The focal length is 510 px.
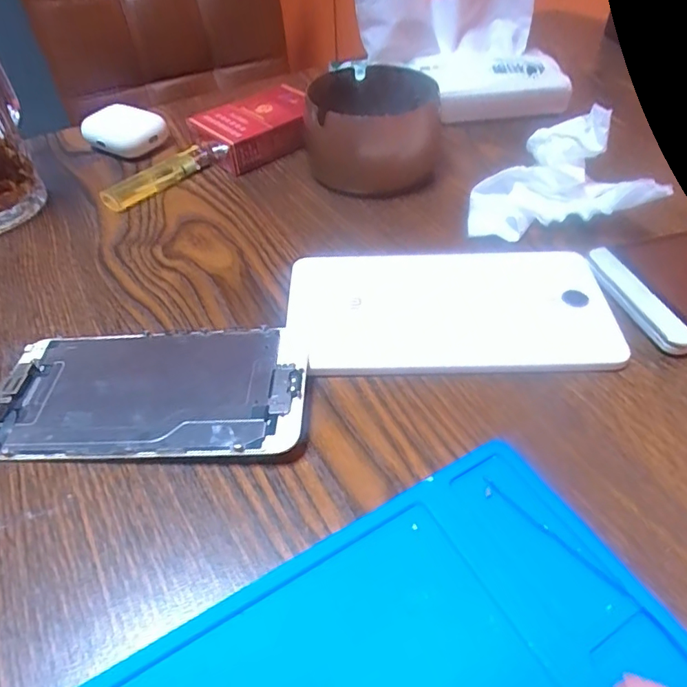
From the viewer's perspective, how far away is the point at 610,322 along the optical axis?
237mm

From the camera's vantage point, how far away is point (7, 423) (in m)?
0.213

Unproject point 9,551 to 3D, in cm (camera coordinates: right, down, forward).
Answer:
(-11.7, 7.3, 18.0)

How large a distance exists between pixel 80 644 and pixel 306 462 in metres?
0.092

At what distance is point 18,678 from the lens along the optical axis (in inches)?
6.07

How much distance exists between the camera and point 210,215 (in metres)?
0.324

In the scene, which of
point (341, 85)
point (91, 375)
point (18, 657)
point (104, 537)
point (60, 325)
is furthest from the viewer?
point (341, 85)

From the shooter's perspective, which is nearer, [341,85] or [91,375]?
[91,375]

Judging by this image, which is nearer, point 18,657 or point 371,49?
point 18,657

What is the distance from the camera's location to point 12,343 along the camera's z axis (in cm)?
25.1

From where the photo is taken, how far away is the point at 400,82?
34.7 centimetres

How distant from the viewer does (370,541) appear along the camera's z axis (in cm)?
17.6

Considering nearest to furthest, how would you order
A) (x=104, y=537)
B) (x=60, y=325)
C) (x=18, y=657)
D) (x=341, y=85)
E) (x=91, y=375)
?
(x=18, y=657) → (x=104, y=537) → (x=91, y=375) → (x=60, y=325) → (x=341, y=85)

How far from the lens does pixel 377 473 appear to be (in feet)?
0.644

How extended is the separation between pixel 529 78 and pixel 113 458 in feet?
1.232

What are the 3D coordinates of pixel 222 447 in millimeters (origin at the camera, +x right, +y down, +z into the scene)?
(-46, 40, 195)

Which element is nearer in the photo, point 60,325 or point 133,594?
point 133,594

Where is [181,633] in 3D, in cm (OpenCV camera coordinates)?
(-5.0, 8.9, 15.7)

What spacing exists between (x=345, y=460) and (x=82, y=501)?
0.328 feet

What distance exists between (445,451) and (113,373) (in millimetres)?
148

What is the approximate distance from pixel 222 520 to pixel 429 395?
0.317ft

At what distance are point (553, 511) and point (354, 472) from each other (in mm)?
73

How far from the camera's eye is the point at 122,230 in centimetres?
31.2
